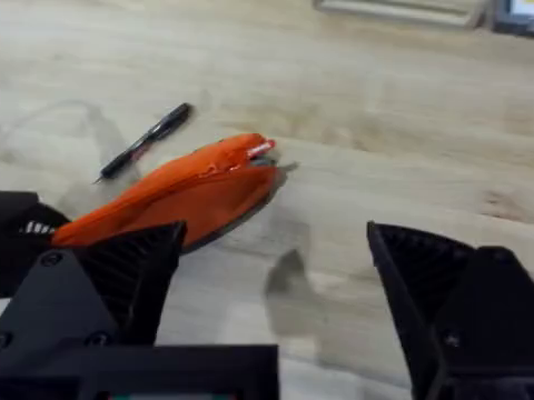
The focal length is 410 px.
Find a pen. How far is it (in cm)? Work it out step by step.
Pixel: (170, 122)
Opposite edges: (95, 181), (190, 107)
Size in the image = sqrt((190 - 95)^2 + (181 - 107)^2) = 120 px
Physical size: about 13.7 cm
Depth = focal length * physical size / size in the image = 410 * 13.7 / 120 = 46.8 cm
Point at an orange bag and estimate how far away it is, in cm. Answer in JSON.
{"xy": [207, 187], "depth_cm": 36.5}
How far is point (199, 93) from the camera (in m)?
0.478
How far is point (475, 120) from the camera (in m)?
0.430
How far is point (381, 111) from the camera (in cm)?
44.6
